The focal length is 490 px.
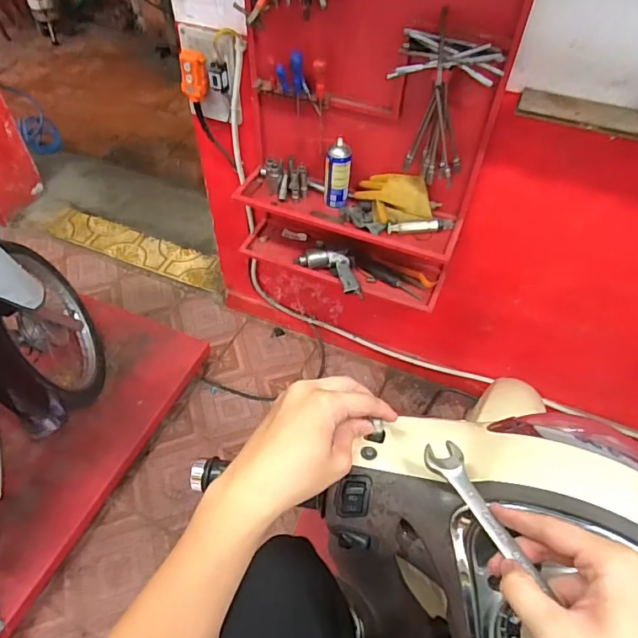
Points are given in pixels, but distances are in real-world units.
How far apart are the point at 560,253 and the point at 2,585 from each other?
1710 millimetres

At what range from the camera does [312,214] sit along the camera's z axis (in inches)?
51.14

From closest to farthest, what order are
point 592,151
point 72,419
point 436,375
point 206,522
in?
point 206,522 → point 592,151 → point 72,419 → point 436,375

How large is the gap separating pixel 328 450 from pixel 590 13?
95.1cm

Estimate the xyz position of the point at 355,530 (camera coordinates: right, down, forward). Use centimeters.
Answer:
(3.0, 17.6, 40.8)

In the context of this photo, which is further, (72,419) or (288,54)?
(72,419)

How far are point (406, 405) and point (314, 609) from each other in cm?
120.2

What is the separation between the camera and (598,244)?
1.197 meters

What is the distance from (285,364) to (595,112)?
50.21 inches

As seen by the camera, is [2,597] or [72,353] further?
[72,353]

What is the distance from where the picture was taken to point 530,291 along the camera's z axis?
4.516 feet

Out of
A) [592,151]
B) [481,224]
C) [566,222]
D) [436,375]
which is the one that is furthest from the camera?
[436,375]

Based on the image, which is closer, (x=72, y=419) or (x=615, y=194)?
(x=615, y=194)

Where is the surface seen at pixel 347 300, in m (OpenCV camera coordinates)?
(0.099, -0.063, 1.718)

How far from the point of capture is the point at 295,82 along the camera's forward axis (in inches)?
44.19

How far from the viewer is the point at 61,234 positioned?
7.093ft

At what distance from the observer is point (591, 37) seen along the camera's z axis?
0.898 m

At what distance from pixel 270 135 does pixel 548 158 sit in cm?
69.3

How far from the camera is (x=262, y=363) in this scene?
185.6 centimetres

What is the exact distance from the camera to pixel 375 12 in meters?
0.970

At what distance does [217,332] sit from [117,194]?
0.931m

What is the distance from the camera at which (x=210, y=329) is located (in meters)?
1.860

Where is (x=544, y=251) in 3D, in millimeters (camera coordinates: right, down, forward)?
(596, -179, 1293)
